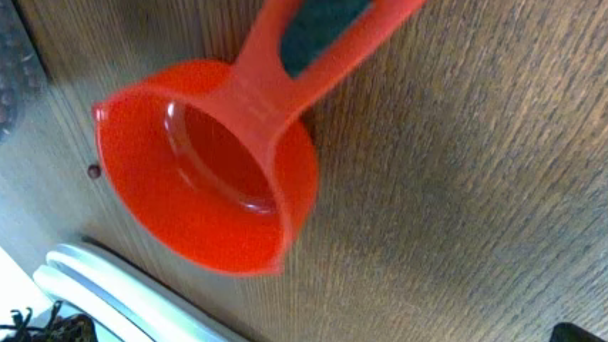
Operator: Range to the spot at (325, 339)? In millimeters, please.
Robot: 223mm.
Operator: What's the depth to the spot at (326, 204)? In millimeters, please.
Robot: 144mm.
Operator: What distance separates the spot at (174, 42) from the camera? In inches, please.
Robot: 5.2in.
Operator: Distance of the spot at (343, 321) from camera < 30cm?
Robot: Yes.
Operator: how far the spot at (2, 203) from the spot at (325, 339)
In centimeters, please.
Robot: 36.9cm.
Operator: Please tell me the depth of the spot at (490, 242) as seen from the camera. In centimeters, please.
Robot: 11.5cm.
